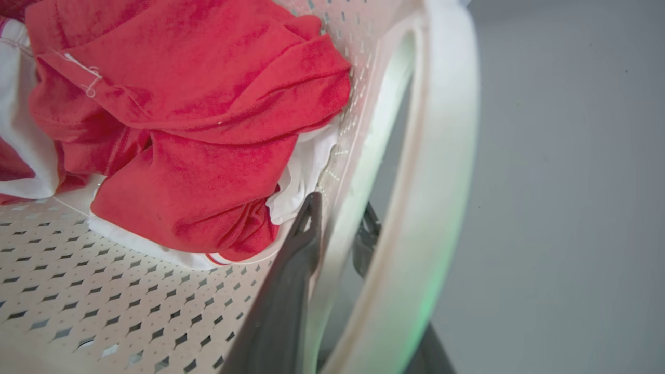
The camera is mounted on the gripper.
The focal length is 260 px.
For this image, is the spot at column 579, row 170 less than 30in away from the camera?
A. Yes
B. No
A
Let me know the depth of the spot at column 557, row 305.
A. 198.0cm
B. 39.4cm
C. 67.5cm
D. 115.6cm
B
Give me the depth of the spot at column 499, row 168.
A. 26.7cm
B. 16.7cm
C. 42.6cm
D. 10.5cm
C
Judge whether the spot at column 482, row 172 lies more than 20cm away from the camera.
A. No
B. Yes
B
